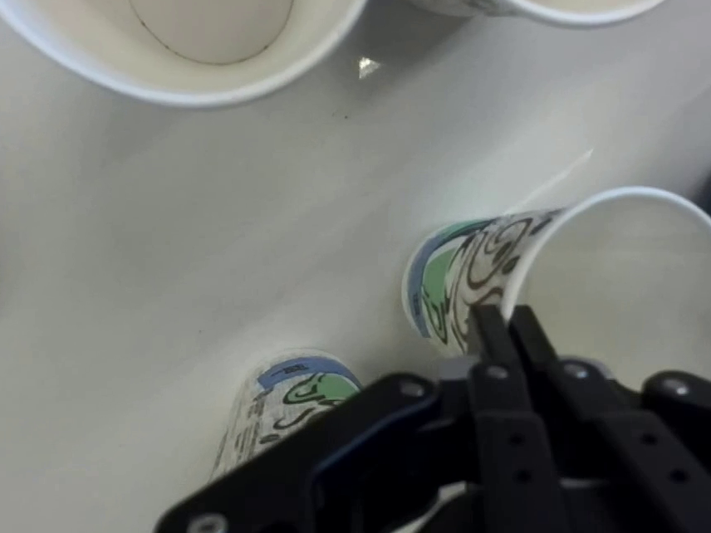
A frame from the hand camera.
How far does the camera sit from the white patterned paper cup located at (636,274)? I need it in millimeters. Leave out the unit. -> 199
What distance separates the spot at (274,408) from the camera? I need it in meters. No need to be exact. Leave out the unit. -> 0.22
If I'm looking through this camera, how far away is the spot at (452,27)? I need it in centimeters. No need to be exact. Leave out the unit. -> 25
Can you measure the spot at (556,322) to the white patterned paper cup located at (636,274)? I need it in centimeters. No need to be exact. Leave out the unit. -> 4
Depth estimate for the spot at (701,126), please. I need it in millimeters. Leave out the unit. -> 282
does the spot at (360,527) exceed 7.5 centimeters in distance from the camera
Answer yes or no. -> Yes.
